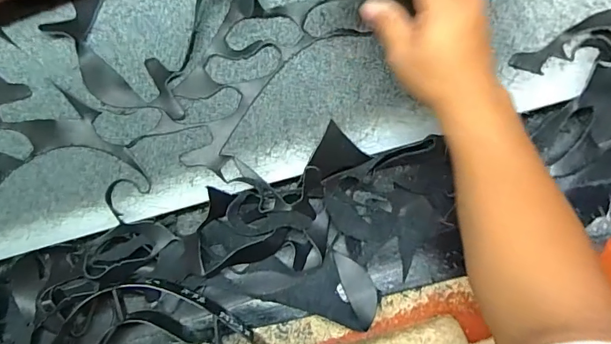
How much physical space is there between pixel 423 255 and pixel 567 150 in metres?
0.18

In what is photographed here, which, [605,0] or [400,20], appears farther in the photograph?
[605,0]

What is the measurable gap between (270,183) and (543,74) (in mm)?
288

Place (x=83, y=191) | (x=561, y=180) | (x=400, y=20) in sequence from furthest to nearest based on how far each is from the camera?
(x=561, y=180) → (x=83, y=191) → (x=400, y=20)

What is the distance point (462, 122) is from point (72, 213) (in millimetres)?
381

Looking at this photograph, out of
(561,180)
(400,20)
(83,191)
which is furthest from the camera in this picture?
(561,180)

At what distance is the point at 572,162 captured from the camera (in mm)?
472

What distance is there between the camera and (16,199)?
0.41m

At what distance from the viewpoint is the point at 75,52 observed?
1.387ft

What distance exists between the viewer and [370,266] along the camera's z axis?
0.45m

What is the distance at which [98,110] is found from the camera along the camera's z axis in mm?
424

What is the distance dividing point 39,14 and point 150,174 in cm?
19.6

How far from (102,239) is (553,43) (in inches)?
19.45

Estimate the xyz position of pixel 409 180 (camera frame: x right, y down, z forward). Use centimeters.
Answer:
(10.7, 1.0, 45.7)

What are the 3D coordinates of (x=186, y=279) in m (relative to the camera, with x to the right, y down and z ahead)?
(-0.127, 0.115, 0.432)

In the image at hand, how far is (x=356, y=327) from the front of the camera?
1.427 feet

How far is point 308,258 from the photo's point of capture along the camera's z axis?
0.46 m

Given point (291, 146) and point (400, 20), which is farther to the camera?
point (291, 146)

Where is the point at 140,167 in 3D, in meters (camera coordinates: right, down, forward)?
(-0.172, -0.005, 0.425)

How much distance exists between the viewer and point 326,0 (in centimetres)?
44.2

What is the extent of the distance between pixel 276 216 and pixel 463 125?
0.653ft

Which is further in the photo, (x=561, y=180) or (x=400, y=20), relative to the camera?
(x=561, y=180)

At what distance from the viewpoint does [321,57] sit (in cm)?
44.0
